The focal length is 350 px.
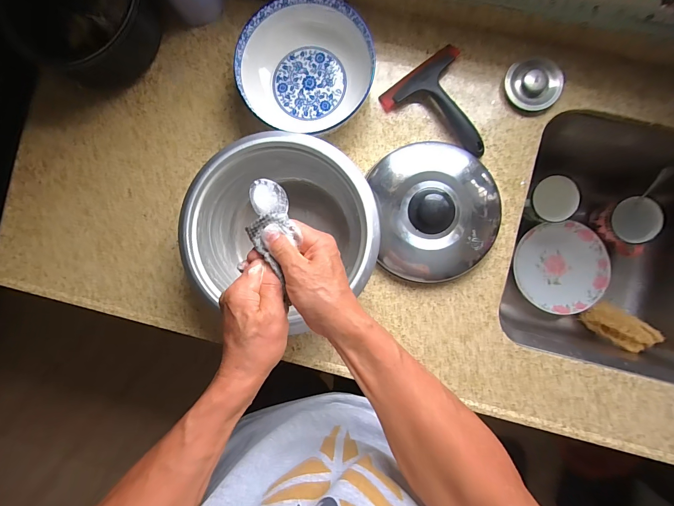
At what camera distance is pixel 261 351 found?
31.8 cm

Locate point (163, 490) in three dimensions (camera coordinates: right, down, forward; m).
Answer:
(-0.141, 0.193, 0.281)

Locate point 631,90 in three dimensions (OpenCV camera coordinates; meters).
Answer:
(0.464, -0.256, 0.546)

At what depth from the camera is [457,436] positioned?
29.5 cm

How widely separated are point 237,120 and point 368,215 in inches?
11.56

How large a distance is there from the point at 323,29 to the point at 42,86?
48.2cm

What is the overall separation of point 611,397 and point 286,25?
2.417ft

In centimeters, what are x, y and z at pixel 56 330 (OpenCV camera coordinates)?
(-113.9, 31.4, 140.3)

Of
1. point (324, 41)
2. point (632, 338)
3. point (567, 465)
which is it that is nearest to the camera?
point (324, 41)

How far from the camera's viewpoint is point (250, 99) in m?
0.52

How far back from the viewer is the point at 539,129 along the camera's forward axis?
1.776 feet

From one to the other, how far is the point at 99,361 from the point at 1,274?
41.33 inches

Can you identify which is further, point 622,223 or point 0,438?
point 0,438

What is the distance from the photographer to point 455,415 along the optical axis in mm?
307

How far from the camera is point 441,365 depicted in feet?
1.77

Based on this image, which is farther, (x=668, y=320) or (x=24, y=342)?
(x=24, y=342)

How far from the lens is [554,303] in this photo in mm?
727

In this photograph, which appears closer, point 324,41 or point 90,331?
point 324,41

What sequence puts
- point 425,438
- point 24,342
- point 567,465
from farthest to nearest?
point 24,342 → point 567,465 → point 425,438

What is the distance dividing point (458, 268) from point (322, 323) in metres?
0.36

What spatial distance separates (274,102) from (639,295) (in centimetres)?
81.7

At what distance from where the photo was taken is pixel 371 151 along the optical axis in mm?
555

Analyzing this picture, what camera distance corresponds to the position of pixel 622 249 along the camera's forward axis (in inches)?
27.41
